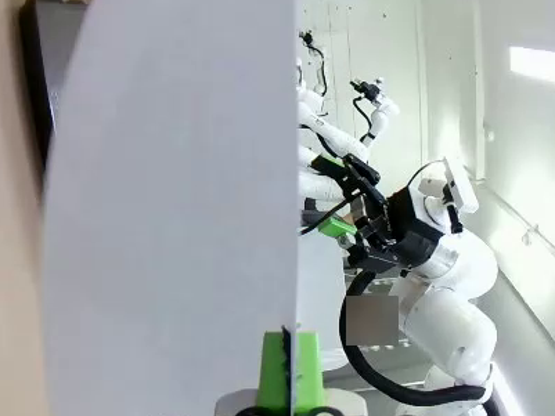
the point at x=220, y=176 observed depth:
16.5 cm
farther from viewpoint the sheet @ x=176, y=177 vs the point at x=385, y=11:
the point at x=385, y=11
the point at x=3, y=415 depth from viewpoint:
33.9 cm
lens-to-point at x=143, y=162 distance:
17.6 cm
